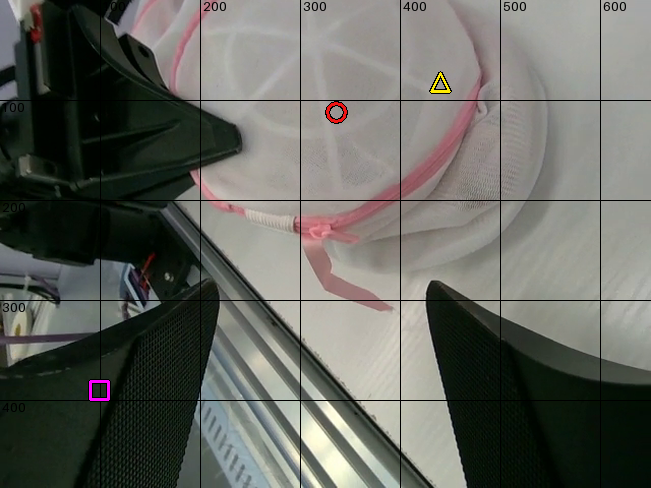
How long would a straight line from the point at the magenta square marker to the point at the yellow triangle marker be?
A straight line from the point at the magenta square marker to the point at the yellow triangle marker would be 17.0 cm long.
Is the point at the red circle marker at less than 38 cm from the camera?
yes
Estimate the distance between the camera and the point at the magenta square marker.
The camera is separated from the point at the magenta square marker by 7.3 cm.
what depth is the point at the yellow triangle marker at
From the lens, the point at the yellow triangle marker is about 17.6 cm away.
